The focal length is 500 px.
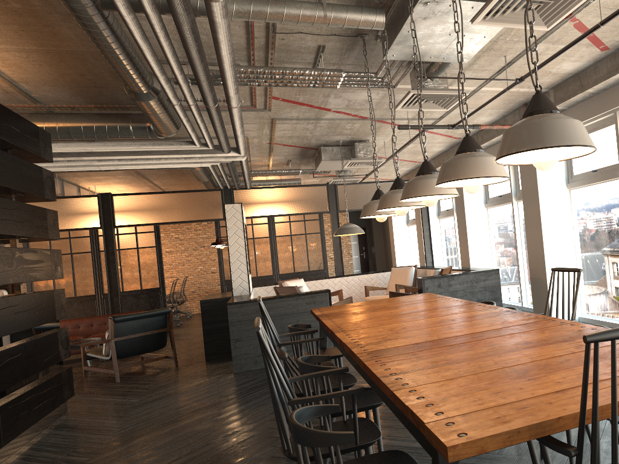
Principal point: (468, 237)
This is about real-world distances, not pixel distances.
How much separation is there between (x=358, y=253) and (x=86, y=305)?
891cm

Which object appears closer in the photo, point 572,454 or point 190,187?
point 572,454

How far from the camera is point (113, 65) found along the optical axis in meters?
3.65

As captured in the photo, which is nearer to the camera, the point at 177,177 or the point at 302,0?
the point at 302,0

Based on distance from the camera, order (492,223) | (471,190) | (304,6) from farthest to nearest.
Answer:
(492,223)
(304,6)
(471,190)

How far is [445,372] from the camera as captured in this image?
192 cm

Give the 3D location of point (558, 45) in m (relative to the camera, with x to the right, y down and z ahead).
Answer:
(0.87, -1.89, 4.95)

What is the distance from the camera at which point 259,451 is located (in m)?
3.41

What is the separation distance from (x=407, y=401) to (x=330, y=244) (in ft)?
46.0

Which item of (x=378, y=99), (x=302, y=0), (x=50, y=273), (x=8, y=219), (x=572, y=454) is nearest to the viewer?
(x=572, y=454)

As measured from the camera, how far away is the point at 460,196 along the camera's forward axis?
958cm

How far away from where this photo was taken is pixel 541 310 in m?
7.03

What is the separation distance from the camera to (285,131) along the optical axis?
23.8 ft

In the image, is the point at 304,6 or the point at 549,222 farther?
the point at 549,222

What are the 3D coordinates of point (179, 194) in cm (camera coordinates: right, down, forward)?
(-542, -79, 942)

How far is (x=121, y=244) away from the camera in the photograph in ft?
32.5

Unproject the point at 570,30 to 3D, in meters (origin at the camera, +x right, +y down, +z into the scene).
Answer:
(0.93, -1.89, 4.60)

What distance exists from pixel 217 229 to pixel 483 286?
21.4 feet

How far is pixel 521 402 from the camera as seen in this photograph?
4.91ft

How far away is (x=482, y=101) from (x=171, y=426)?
497 centimetres

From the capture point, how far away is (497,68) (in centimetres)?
545

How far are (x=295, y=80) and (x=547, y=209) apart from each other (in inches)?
145

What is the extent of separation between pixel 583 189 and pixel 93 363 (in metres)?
7.59
